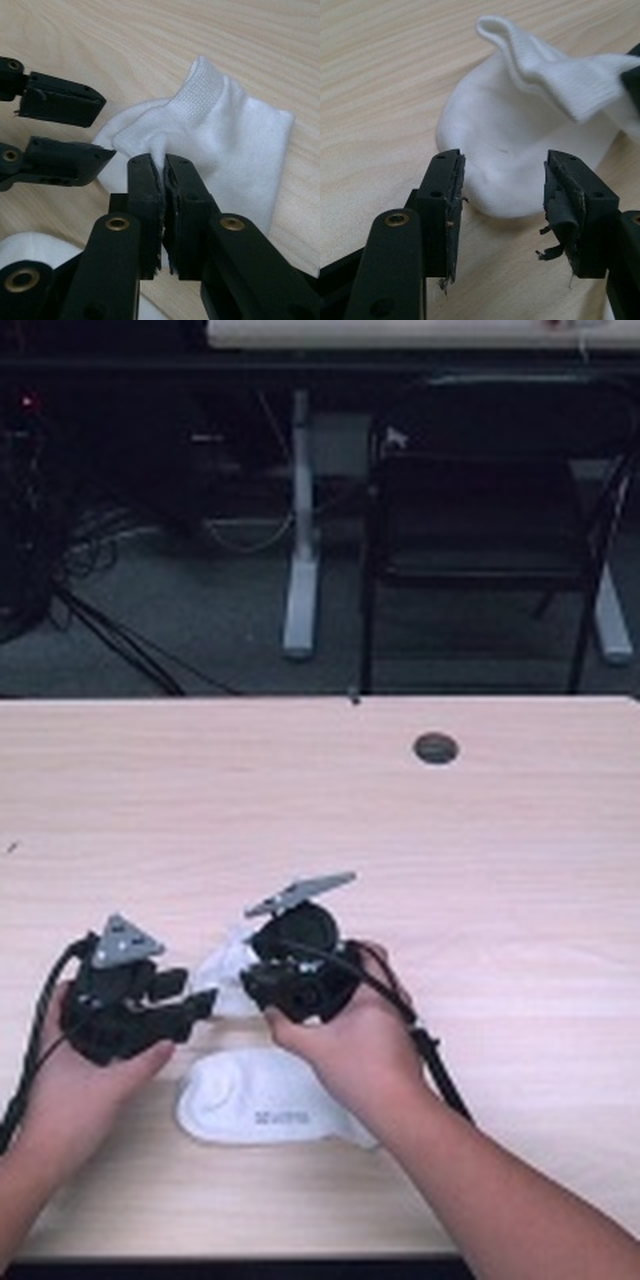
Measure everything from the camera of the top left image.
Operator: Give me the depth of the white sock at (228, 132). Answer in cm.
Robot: 12.4 cm
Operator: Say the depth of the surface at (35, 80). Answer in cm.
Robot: 13.2 cm
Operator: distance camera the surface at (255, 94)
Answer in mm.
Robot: 177 mm
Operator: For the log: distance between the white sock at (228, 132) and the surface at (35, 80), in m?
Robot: 0.091 m
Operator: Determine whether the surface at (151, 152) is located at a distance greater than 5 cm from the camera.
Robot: yes
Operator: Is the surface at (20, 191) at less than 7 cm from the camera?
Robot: no
